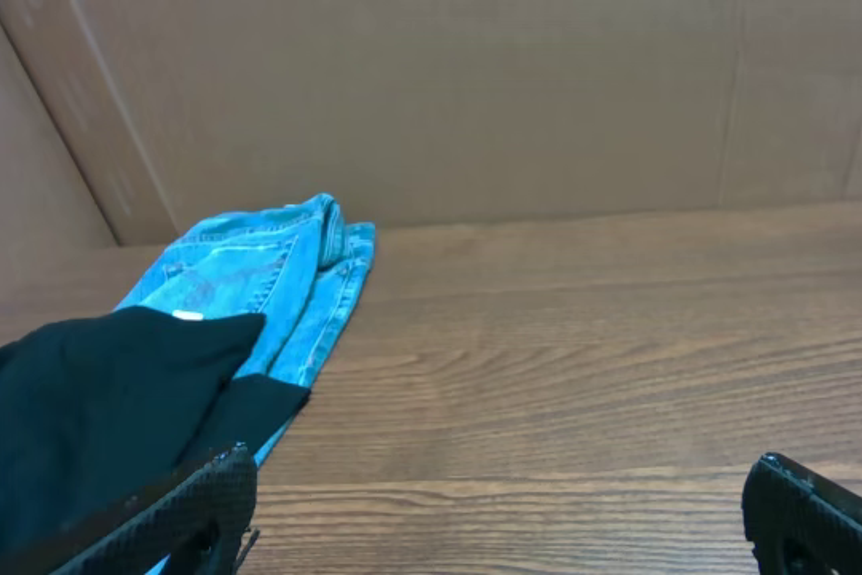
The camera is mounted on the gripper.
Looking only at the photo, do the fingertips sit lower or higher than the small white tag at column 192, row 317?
Lower
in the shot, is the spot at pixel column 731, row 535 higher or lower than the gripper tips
Lower
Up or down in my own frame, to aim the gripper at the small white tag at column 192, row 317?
Down
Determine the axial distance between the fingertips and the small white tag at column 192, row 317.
30.4cm
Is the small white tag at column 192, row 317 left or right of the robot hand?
Left
